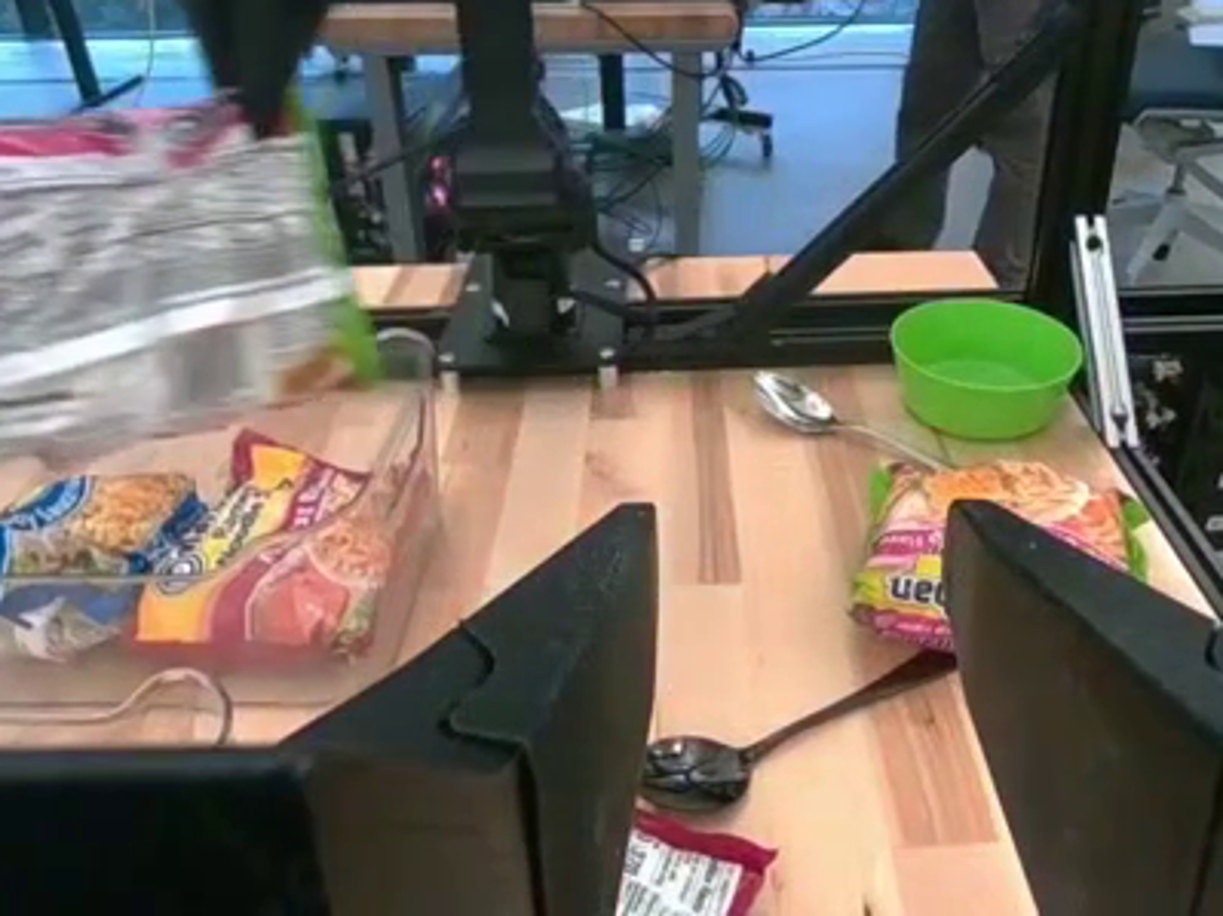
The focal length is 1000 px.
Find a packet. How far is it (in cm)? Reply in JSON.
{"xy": [130, 307], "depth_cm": 27.7}
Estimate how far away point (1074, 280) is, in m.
0.65
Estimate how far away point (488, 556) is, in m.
0.53
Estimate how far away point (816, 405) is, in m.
0.63
